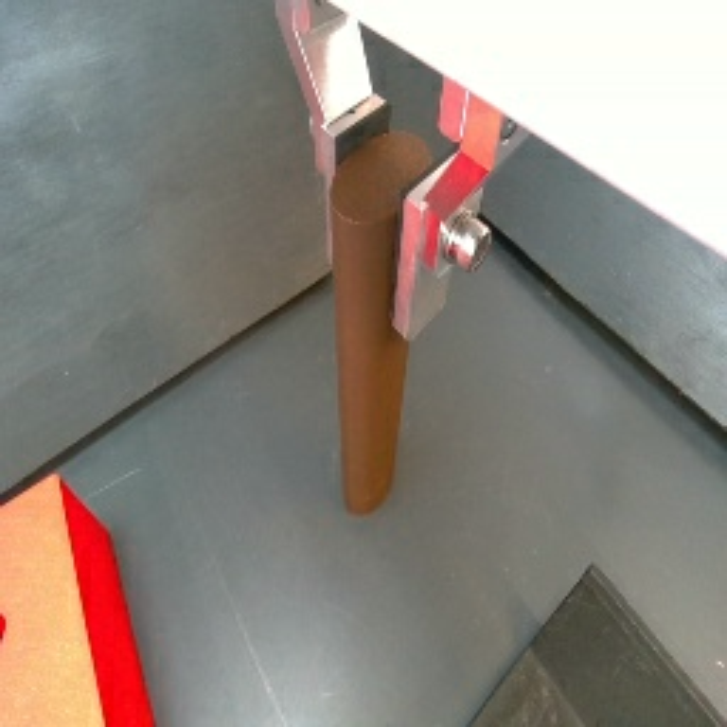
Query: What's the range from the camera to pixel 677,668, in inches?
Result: Roughly 6.5 in.
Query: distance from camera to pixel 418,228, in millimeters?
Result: 113 mm.
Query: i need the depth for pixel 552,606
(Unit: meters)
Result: Its depth is about 0.211 m.
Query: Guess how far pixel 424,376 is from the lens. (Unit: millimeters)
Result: Close to 276 mm.
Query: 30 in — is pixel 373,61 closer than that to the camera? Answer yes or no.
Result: yes
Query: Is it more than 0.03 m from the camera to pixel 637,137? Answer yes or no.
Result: yes
